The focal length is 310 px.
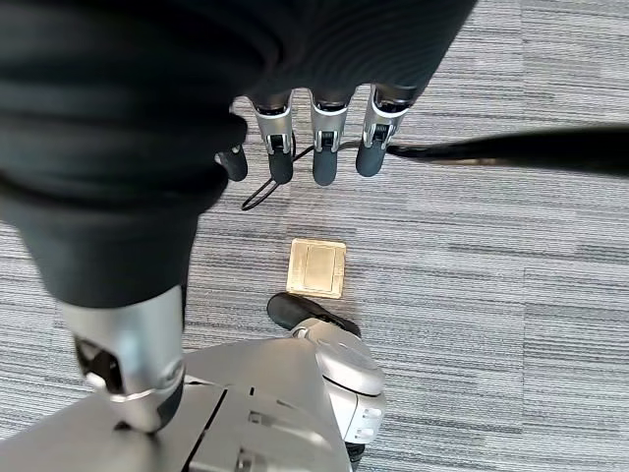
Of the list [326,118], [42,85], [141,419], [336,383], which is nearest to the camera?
[42,85]

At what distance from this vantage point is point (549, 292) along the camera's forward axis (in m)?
0.568

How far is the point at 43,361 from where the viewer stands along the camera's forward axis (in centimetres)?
59.4

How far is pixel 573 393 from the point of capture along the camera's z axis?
548 mm

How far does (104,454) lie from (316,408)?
0.120 metres

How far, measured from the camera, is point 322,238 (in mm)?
603

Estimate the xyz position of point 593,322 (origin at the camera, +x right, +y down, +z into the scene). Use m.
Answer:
(0.530, 0.127, 0.558)

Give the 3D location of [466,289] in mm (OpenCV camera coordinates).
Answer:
(309, 71, 577)

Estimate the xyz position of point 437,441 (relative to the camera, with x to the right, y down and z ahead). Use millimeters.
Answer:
(246, 336, 553)

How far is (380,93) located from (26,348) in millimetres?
783

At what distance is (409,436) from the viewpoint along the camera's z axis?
557 mm

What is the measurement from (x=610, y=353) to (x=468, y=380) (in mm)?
259

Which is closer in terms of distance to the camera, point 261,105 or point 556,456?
point 261,105

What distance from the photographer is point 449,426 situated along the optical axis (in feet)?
1.820

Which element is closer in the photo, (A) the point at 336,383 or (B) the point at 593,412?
(A) the point at 336,383

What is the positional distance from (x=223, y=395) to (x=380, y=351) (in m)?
0.478

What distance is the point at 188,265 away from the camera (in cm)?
6.6

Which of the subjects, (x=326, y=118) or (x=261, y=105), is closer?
(x=261, y=105)

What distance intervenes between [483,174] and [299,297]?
0.423 m

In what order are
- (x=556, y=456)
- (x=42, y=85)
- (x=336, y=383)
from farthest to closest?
(x=556, y=456) > (x=336, y=383) > (x=42, y=85)

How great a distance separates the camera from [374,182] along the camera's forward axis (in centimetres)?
61.0

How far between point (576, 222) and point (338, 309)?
47.0 cm

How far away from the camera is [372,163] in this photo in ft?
0.564
